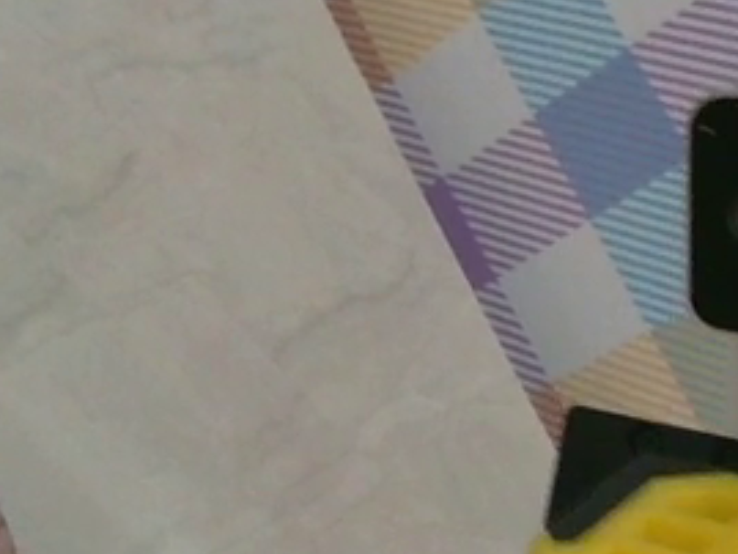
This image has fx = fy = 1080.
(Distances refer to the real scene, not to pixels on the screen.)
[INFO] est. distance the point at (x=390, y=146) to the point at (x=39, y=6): 260 millimetres
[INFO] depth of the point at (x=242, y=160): 631 millimetres
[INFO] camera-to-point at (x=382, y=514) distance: 568 millimetres
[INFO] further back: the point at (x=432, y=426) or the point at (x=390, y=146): the point at (x=390, y=146)
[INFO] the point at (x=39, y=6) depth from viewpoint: 575 millimetres
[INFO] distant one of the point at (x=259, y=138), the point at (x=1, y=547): the point at (x=259, y=138)
